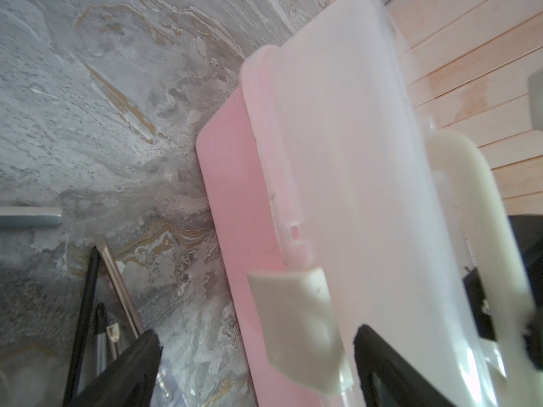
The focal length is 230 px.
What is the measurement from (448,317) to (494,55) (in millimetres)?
663

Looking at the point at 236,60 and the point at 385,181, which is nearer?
the point at 385,181

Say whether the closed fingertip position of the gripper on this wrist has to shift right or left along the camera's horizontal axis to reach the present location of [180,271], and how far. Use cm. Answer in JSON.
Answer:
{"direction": "left", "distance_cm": 5.1}

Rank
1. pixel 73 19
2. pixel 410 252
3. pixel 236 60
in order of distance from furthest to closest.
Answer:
pixel 236 60 → pixel 73 19 → pixel 410 252

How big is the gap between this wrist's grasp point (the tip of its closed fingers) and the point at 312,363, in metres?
0.03

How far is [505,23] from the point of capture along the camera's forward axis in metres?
0.50

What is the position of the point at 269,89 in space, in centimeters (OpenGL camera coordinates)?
(-0.1, 5.1, -11.2)

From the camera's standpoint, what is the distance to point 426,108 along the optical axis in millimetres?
593

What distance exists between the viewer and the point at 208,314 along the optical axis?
0.481ft

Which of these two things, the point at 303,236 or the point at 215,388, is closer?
the point at 303,236

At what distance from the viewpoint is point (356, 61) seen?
9.3cm

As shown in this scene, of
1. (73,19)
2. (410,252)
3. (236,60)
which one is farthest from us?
(236,60)

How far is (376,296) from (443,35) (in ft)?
2.27

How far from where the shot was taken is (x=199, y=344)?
0.14 m

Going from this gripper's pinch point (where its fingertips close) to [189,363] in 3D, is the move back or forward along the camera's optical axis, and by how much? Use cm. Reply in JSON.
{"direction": "forward", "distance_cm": 3.9}

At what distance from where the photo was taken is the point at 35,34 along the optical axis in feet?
0.37

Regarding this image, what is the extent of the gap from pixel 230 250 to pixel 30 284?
0.10 metres

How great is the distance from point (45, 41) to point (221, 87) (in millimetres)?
117

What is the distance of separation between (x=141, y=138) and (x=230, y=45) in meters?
0.14

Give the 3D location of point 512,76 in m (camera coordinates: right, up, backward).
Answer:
(0.486, 0.240, -0.504)

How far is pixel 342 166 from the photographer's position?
0.314 feet

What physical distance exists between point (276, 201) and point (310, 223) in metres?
0.02

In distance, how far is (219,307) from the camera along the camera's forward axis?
0.503 ft

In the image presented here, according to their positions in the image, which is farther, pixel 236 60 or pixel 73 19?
pixel 236 60

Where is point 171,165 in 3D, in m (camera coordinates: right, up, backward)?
(-0.069, 0.024, -0.152)

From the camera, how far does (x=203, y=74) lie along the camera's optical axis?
193 mm

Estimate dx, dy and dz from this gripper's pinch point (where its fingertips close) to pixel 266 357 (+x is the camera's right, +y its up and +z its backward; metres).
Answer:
(0.003, -0.040, -0.052)
